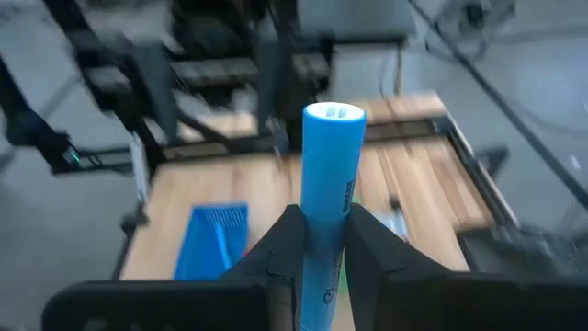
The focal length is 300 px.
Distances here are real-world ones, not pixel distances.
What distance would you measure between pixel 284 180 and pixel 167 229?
27.1 centimetres

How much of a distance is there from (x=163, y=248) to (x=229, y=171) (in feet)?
0.742

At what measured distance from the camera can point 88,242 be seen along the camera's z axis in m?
1.605

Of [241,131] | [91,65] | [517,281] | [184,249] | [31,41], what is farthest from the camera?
[31,41]

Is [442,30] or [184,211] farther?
[442,30]

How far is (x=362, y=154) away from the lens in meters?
0.717

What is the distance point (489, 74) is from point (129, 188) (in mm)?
2784

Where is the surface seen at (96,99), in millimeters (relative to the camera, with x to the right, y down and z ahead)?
(-141, -49, 212)

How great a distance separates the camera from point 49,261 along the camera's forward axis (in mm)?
1544

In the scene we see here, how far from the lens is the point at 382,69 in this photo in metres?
2.461

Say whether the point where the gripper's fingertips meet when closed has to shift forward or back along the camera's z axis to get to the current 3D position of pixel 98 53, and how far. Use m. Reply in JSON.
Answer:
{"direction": "forward", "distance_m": 0.090}

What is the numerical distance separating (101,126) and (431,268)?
8.969 ft

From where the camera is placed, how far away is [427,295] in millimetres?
48

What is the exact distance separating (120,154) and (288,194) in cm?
46.1

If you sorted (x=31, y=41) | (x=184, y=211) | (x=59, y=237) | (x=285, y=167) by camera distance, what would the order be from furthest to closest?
(x=31, y=41), (x=59, y=237), (x=285, y=167), (x=184, y=211)

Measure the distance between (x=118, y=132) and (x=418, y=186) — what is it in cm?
226.1

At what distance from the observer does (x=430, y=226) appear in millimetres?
571

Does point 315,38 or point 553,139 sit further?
point 553,139

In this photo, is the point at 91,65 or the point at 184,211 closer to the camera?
the point at 91,65

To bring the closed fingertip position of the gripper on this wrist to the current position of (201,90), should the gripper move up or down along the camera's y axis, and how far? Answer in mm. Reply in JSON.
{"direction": "up", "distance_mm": 78}

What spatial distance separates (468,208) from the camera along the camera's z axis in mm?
590

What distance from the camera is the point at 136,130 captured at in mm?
667

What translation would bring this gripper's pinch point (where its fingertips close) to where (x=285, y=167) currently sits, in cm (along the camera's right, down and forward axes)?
(-2.5, -1.8, 60.3)

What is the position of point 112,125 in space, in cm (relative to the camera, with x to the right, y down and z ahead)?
(-139.0, -32.6, 229.4)

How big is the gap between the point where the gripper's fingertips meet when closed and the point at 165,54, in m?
0.157

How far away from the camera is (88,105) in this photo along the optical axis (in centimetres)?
254.1

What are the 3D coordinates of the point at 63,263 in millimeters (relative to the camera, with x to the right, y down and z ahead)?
(-1185, 500, 1532)
